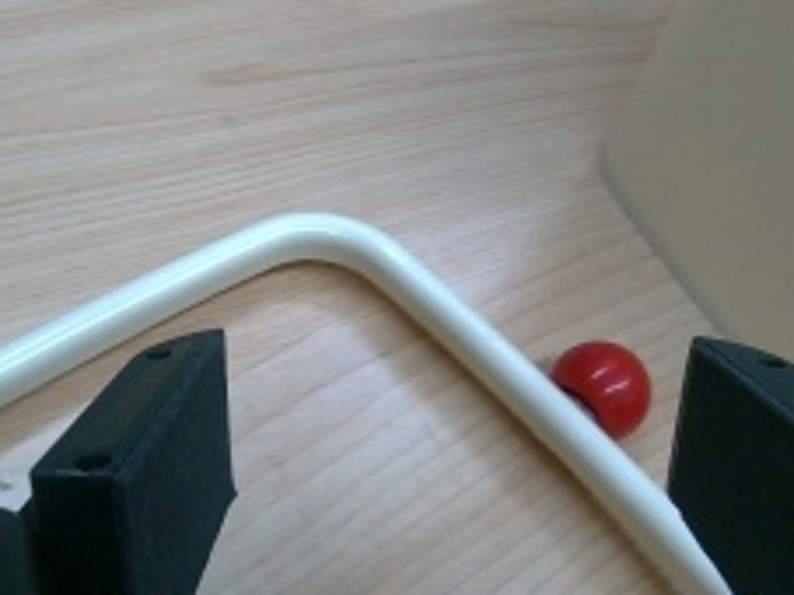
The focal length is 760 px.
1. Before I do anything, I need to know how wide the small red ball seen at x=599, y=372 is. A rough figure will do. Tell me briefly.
Looks like 2cm.
